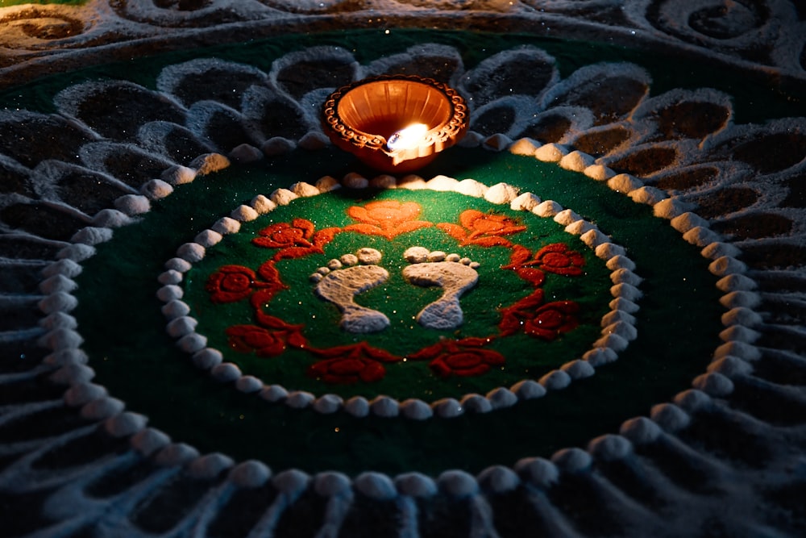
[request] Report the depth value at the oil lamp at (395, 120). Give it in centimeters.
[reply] around 74.3 cm
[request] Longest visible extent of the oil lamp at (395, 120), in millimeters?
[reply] around 78 mm
